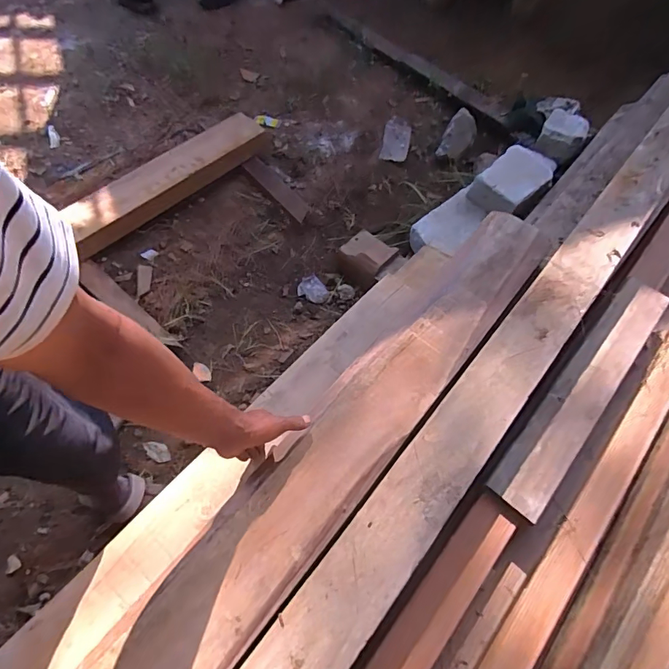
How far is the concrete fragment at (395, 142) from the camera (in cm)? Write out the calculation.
Opposite edges: (400, 118), (392, 162)
Real size ≈ 16.7 cm
Apparent size = √((400 − 392)² + (162 − 118)²) = 45 px
Focal length ≈ 440 px
Distance = focal length × real size ÷ apparent size = 440 × 16.7 ÷ 45 = 163.3 cm
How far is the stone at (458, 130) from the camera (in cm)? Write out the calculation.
Opposite edges: (465, 108), (440, 158)
Real size ≈ 20.9 cm
Apparent size = √((465 − 440)² + (158 − 108)²) = 56 px
Distance = focal length × real size ÷ apparent size = 440 × 20.9 ÷ 56 = 164.2 cm
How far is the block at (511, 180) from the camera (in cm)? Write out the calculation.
Opposite edges: (534, 151), (486, 211)
Real size ≈ 23.3 cm
Apparent size = √((534 − 486)² + (211 − 151)²) = 77 px
Distance = focal length × real size ÷ apparent size = 440 × 23.3 ÷ 77 = 133.1 cm
